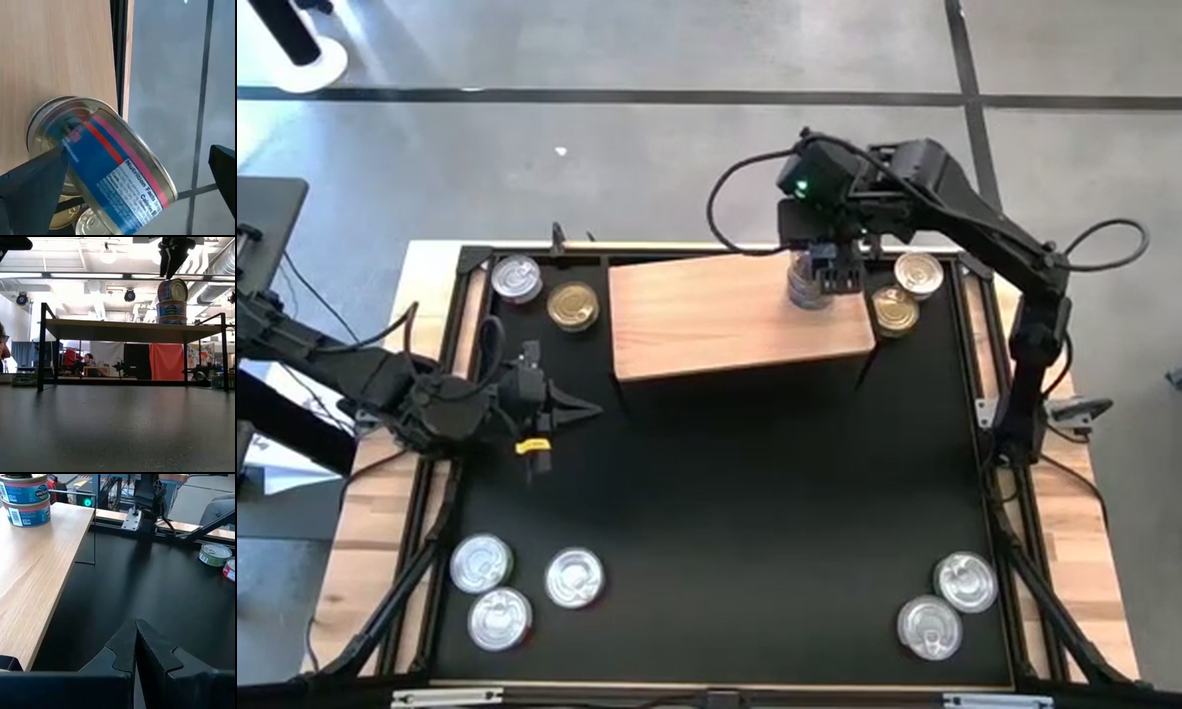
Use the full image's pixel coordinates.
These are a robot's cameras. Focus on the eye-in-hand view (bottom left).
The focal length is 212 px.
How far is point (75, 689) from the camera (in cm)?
3.4
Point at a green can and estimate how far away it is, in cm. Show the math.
Pixel: (214, 554)
Edge pixels: (199, 550), (226, 559)
Size in pixels = sqrt((226 - 199)^2 + (559 - 550)^2) = 28 px
Actual size ≈ 7.7 cm
Distance = focal length * actual size / size in pixels = 212 * 7.7 / 28 = 58.3 cm
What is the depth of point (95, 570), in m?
0.557
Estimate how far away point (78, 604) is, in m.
0.462
